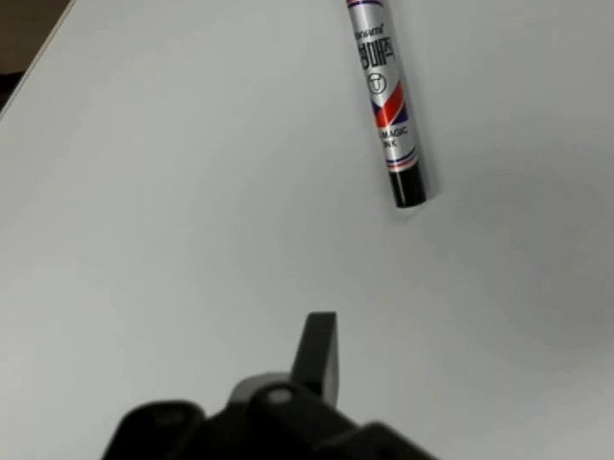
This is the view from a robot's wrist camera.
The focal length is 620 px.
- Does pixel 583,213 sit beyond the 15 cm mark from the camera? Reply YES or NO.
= YES
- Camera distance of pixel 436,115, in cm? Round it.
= 30
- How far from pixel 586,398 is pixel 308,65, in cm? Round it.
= 23
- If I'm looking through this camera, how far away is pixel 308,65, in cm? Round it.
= 30
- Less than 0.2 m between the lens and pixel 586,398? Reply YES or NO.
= NO
